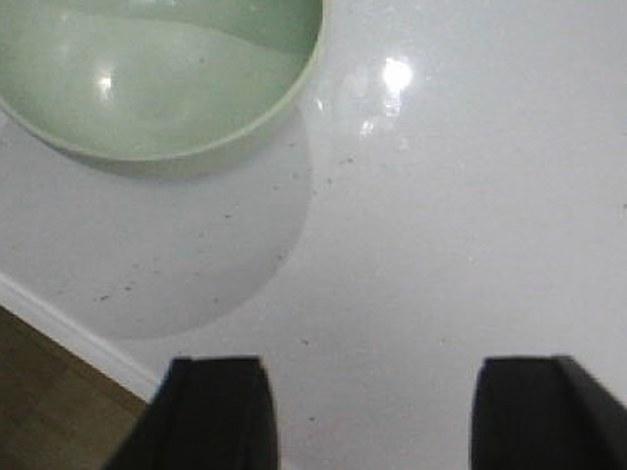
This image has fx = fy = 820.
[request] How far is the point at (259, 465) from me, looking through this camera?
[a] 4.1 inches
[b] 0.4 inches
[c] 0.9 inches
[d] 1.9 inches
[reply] [a]
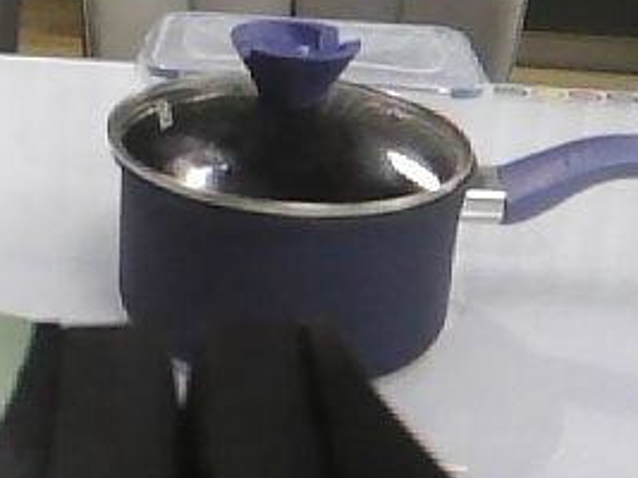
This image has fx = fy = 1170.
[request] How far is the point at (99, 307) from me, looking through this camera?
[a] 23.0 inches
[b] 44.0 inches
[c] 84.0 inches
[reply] [a]
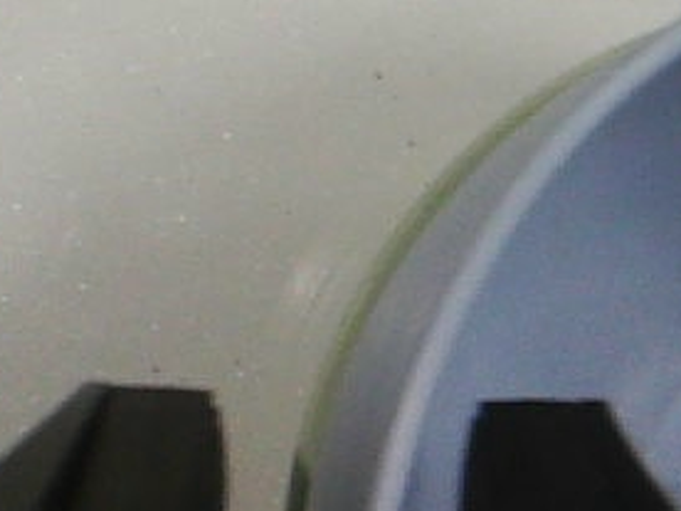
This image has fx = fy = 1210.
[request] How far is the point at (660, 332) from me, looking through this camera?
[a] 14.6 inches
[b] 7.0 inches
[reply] [b]
